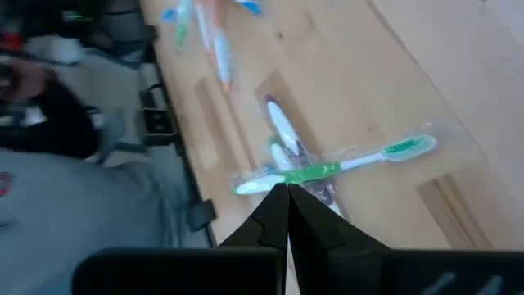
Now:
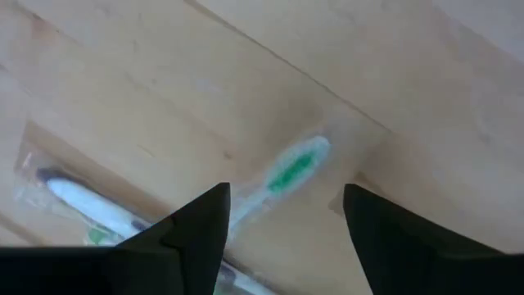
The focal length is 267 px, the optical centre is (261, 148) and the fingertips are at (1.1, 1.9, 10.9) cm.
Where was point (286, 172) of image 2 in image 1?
[399, 147]
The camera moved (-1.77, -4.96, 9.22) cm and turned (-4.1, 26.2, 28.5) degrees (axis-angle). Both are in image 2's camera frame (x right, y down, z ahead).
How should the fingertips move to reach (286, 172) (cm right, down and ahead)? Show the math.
Match in image 1: (399, 147)
Lens distortion: small
Corrected for the turn = (399, 147) rotated by (4.1, -26.2, -28.5) degrees = (252, 98)
Shift in y = 98 − 172 = -74 px
Pixels from centre = 98 − 148 = -50 px
Depth = (focal length × move down − pixels from centre × move ahead) / shift = (267 × (-4.96) − (-50) × 9.22) / (-74) = (-1324.32 − (-461)) / (-74) = -863.32 / (-74) = 11.7 cm
Right of the camera = (x − centre x) × depth / focal length = (286 − 261) × 11.7 / 267 = 1.1 cm
Down from the camera = (y − centre y) × depth / focal length = (172 − 148) × 11.7 / 267 = 1.1 cm
From the fingertips = (right, down, depth) − fingertips = (1.1, 1.1, 11.7) − (1.1, 1.9, 10.9) = (0.0, -0.8, 0.8) cm
Would closing now pinch that exact spot? maybe
